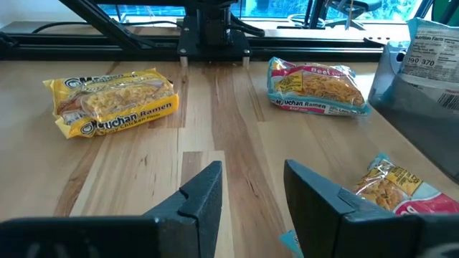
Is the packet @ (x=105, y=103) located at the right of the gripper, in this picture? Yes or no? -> no
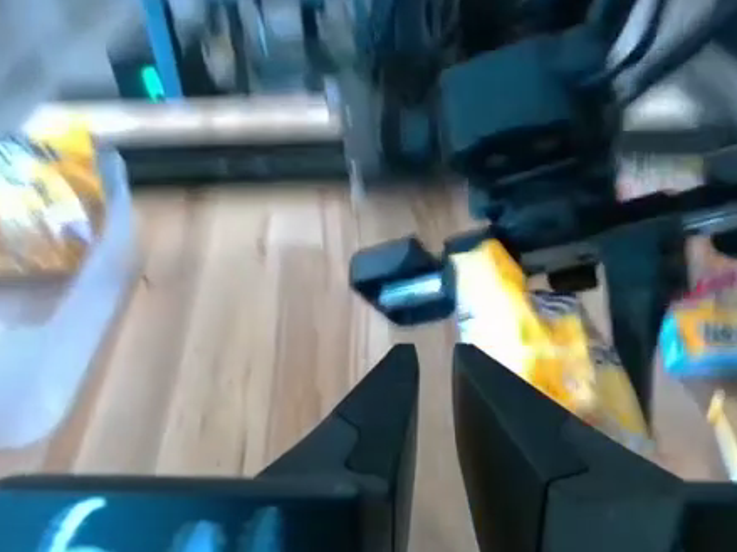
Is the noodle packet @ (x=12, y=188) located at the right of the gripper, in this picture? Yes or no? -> no
